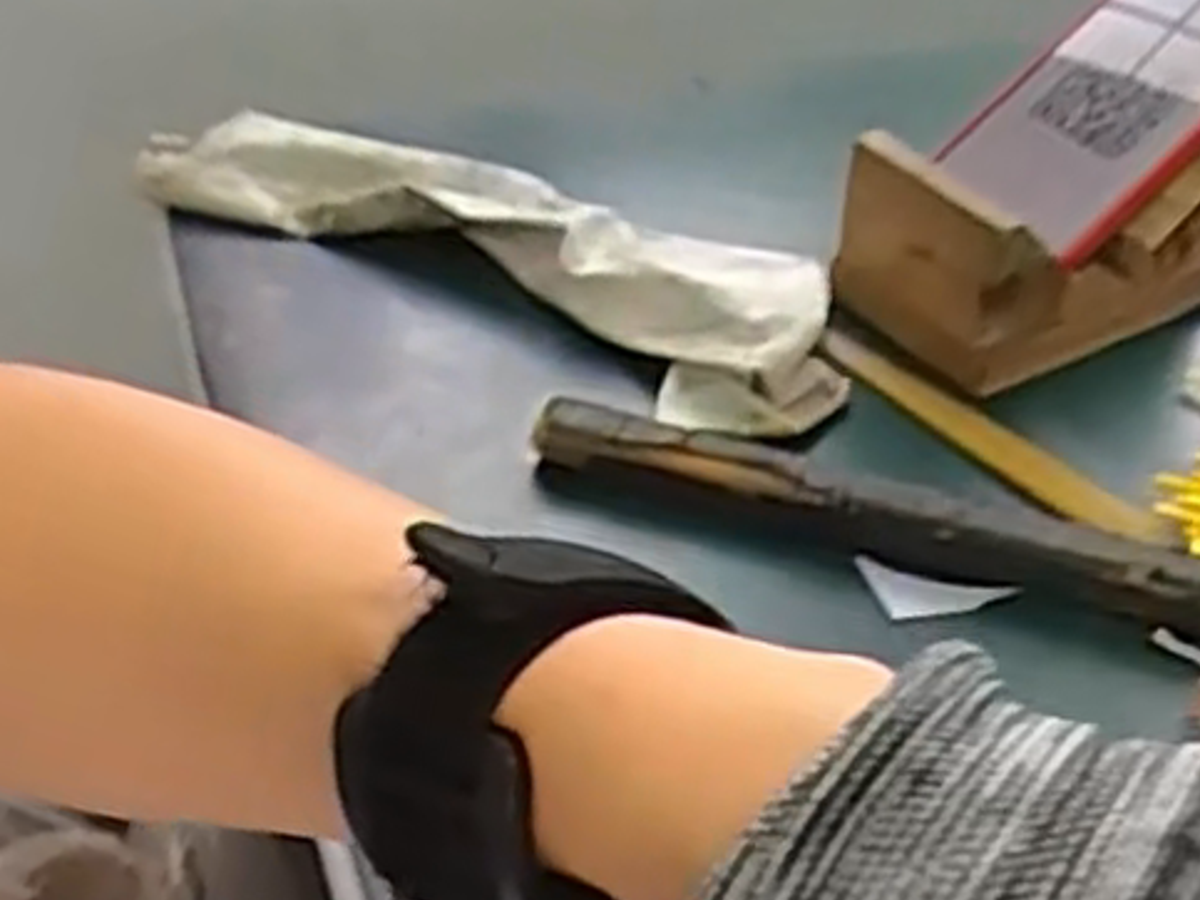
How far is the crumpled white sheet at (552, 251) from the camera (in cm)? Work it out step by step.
Opposite edges: (134, 165), (849, 381)
Physical size ≈ 28.3 cm
Apparent size = √((849 - 134)² + (381 - 165)²) = 747 px
Focal length ≈ 1700 px
Distance = focal length · physical size / apparent size = 1700 · 28.3 / 747 = 64.4 cm
